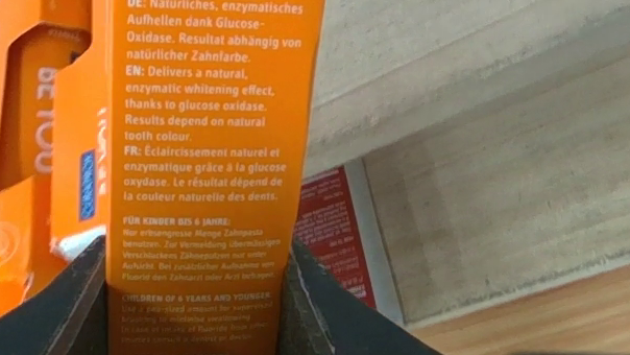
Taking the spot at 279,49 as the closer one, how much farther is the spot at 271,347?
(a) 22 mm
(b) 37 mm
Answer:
(a)
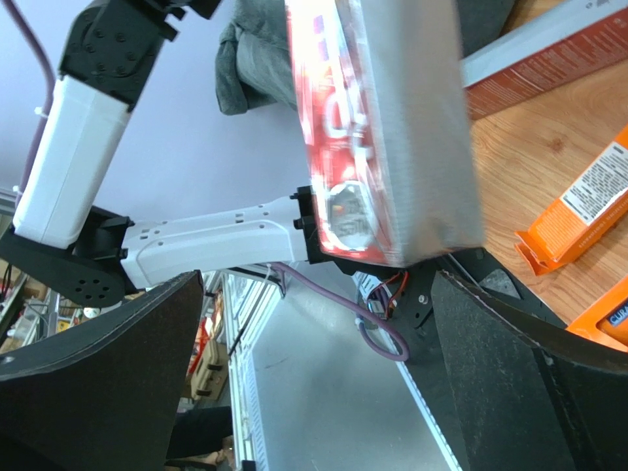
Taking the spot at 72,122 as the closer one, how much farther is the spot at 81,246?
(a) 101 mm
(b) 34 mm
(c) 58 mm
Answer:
(a)
